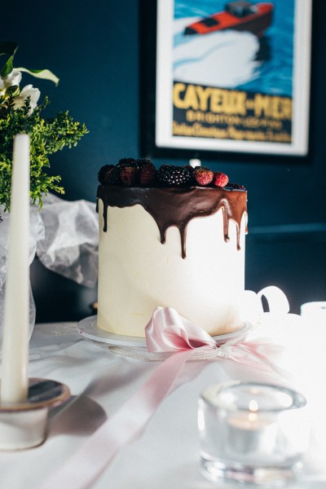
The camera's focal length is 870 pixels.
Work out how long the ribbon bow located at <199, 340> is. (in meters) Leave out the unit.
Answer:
0.156
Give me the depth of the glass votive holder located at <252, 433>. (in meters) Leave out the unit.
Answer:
0.699
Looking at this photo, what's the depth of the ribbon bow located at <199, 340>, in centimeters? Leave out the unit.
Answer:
94.0
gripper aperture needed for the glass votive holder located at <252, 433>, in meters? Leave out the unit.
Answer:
0.090
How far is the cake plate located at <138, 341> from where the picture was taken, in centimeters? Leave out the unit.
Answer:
98.0
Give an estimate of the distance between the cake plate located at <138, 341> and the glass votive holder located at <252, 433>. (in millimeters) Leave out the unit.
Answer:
300
